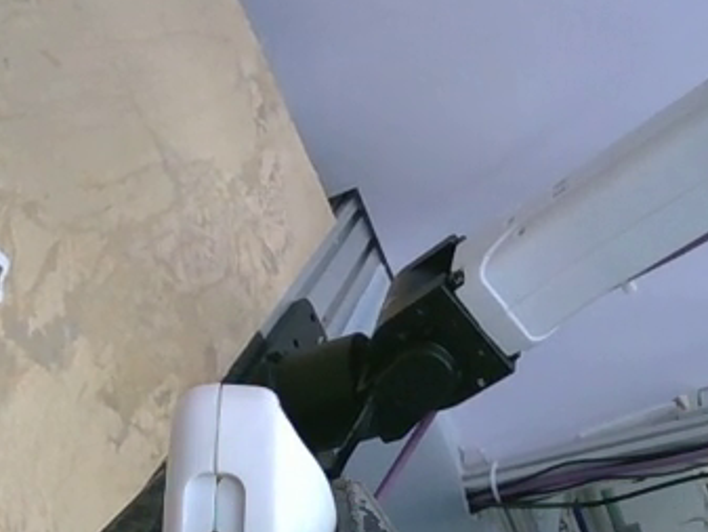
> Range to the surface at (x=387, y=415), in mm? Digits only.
482
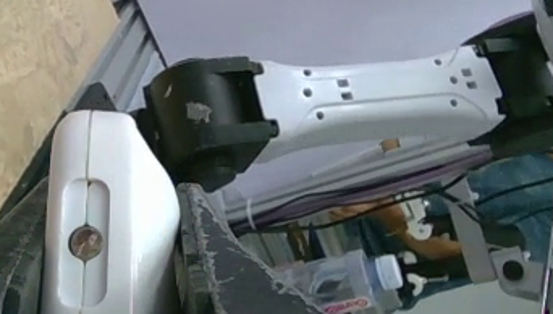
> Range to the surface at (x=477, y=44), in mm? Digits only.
581
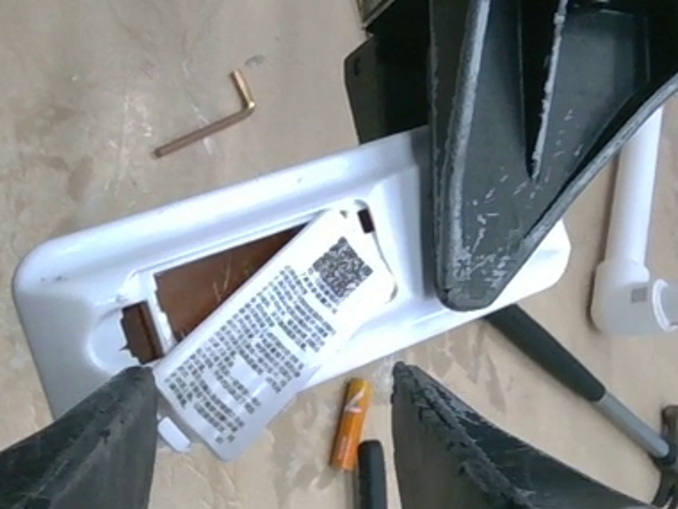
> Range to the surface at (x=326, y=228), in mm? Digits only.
167
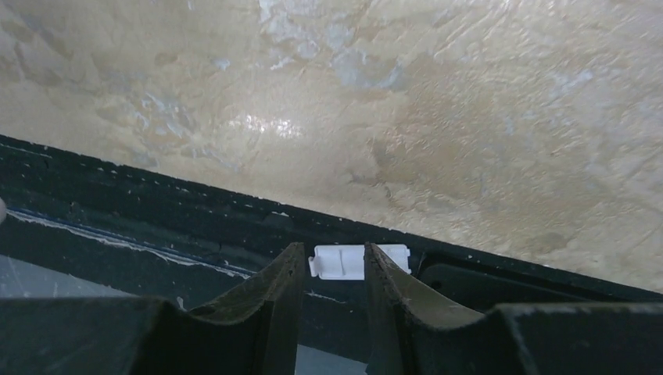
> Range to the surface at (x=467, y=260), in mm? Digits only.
192
